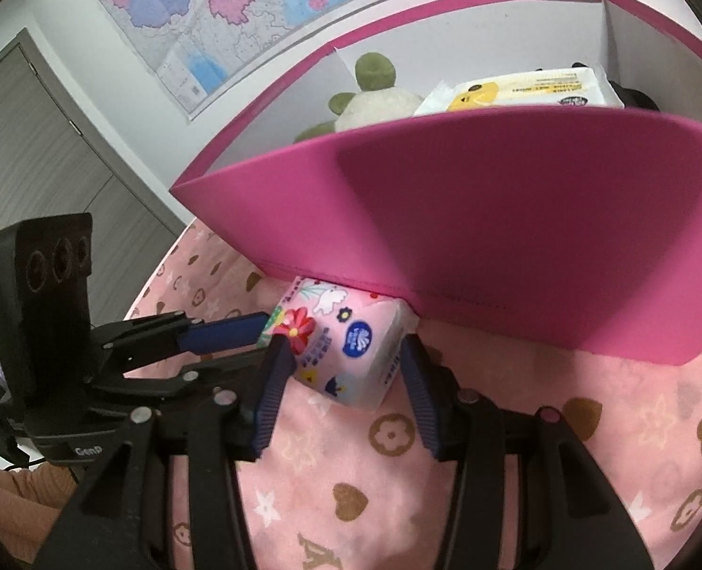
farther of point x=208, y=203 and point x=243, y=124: point x=243, y=124
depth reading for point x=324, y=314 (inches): 5.6
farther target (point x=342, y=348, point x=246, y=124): point x=246, y=124
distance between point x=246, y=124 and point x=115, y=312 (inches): 53.8
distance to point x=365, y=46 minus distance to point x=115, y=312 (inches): -32.1
